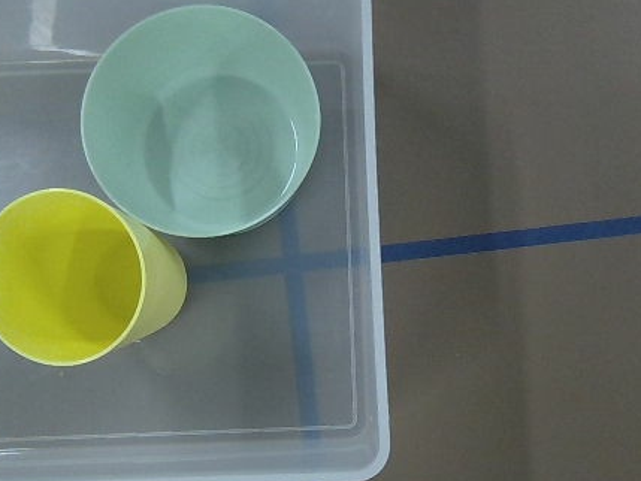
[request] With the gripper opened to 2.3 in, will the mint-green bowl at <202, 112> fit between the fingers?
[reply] No.
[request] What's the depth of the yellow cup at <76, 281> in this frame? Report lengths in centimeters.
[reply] 37.0
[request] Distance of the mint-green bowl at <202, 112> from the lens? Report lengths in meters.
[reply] 0.392
